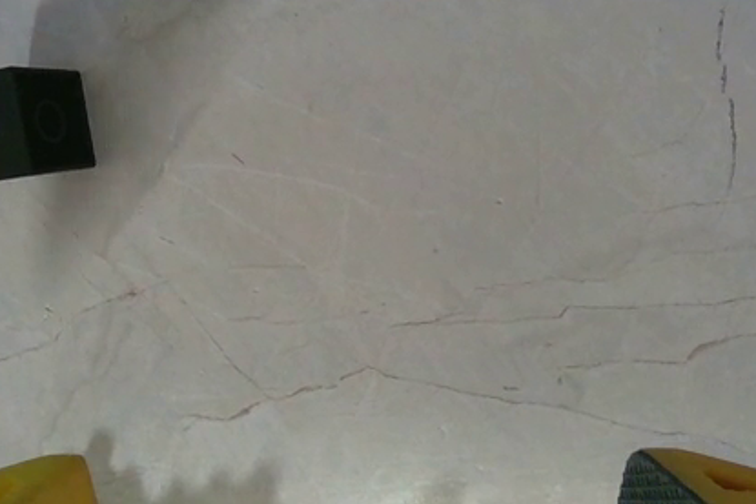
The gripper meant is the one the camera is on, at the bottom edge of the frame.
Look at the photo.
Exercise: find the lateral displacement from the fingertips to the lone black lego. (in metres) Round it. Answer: left: 0.09m
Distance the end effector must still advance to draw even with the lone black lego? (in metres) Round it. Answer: 0.13m
